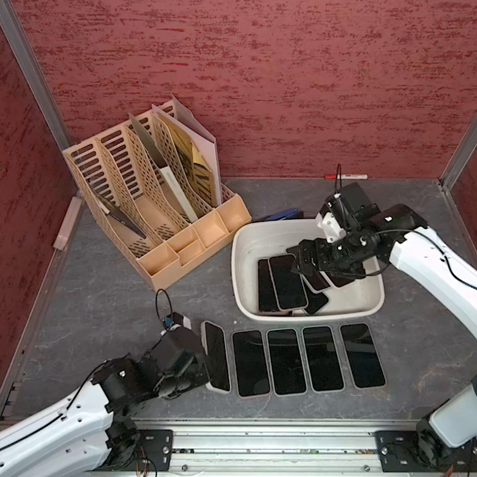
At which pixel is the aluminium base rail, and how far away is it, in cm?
(205, 466), 74.8 cm
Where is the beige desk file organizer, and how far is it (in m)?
(144, 175), 1.074 m
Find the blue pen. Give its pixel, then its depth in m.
(292, 212), 1.124 m
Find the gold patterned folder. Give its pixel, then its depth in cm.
(200, 161), 92.7 cm
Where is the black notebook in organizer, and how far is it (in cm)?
(115, 211), 112.5 cm
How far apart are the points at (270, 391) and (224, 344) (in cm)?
14.6
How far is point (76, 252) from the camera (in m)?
1.064
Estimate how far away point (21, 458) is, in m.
0.468
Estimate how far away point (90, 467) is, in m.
0.615
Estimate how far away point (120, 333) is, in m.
0.912
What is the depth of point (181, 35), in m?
0.907
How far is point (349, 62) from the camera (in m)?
0.960
